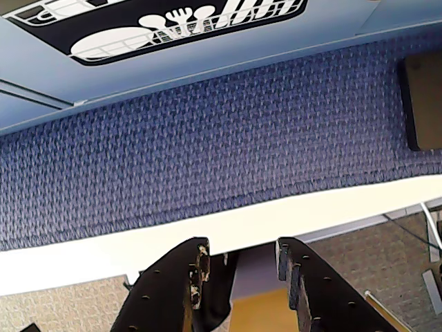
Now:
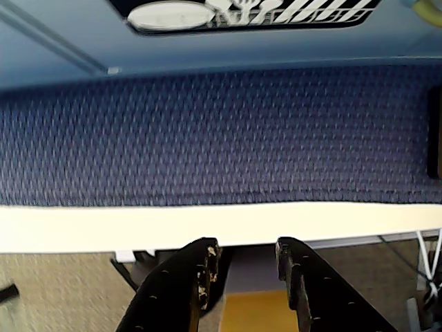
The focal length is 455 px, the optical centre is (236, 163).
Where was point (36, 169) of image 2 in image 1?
[26, 210]
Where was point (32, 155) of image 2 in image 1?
[20, 197]
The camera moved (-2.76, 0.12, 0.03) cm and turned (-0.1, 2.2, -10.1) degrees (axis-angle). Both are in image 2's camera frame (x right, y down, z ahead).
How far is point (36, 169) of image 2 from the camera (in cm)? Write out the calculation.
Same point in image 1: (26, 210)
Lens distortion: too large to triangulate
Depth by eye ≈ 33.0 cm
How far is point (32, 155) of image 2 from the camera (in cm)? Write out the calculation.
Same point in image 1: (20, 197)
Lens distortion: too large to triangulate
Depth by eye ≈ 33.0 cm
